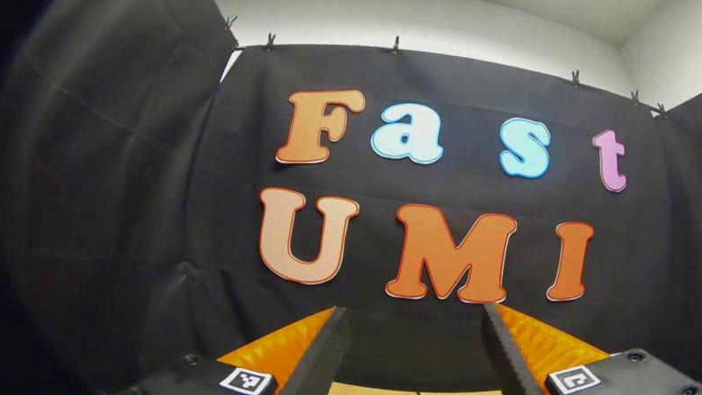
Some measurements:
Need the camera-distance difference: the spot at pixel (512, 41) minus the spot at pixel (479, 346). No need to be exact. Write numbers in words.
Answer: one thousand three hundred forty-seven millimetres
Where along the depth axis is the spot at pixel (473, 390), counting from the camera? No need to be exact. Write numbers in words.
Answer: six hundred thirty-four millimetres
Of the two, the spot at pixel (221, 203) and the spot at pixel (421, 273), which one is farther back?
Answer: the spot at pixel (221, 203)
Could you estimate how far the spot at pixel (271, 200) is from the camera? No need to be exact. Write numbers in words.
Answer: eight hundred forty-two millimetres
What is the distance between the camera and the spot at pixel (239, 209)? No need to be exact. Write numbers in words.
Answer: eight hundred sixty-one millimetres
